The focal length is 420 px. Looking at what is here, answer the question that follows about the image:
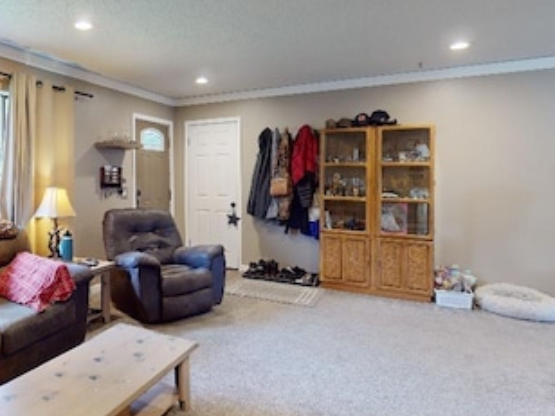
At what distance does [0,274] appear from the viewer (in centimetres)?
263

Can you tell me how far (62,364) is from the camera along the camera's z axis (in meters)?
1.80

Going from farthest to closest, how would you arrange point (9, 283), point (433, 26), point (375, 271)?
1. point (375, 271)
2. point (433, 26)
3. point (9, 283)

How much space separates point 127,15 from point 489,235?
4215 millimetres

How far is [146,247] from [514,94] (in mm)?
3973

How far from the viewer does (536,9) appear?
356 cm

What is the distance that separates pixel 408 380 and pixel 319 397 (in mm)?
654

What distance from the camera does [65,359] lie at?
6.12 ft

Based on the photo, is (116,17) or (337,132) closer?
(116,17)

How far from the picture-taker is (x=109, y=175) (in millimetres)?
4517

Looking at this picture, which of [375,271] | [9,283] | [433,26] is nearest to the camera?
[9,283]

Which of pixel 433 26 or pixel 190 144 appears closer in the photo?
pixel 433 26

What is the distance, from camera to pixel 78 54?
3.56m

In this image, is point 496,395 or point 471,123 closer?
point 496,395

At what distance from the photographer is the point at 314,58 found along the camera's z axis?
14.3 feet

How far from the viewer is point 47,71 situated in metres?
3.64

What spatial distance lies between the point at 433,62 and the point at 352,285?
2457 millimetres

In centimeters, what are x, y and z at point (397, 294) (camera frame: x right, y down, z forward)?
(117, 93, 502)

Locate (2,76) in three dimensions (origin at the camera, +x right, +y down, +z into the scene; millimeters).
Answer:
(-2344, -1142, 3125)

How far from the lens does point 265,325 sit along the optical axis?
3.76 meters

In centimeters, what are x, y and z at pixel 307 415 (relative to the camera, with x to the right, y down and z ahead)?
(12, 112, 239)

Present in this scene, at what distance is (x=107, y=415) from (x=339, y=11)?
2.97m

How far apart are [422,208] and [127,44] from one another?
354cm
